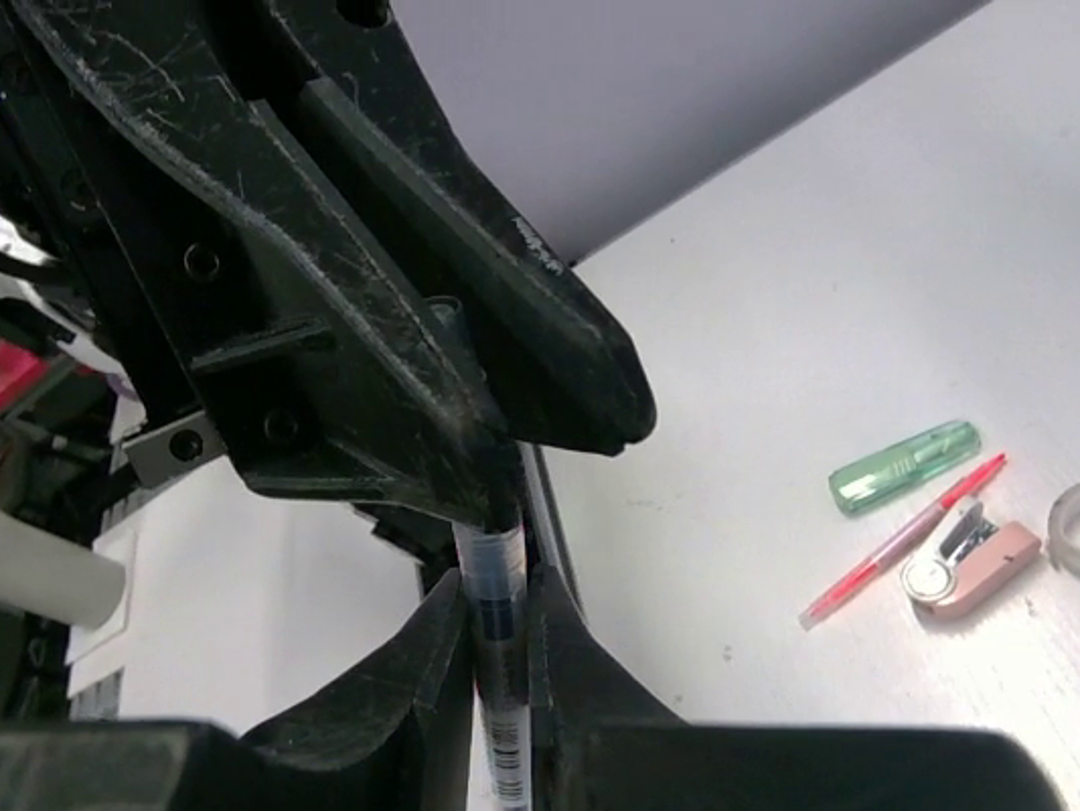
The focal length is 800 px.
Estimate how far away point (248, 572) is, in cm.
76.9
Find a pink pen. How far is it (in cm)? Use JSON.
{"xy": [914, 532], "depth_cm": 44.3}
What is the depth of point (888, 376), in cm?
50.0
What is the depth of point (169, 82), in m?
0.11
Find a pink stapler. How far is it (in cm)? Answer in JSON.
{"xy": [969, 556], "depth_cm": 40.5}
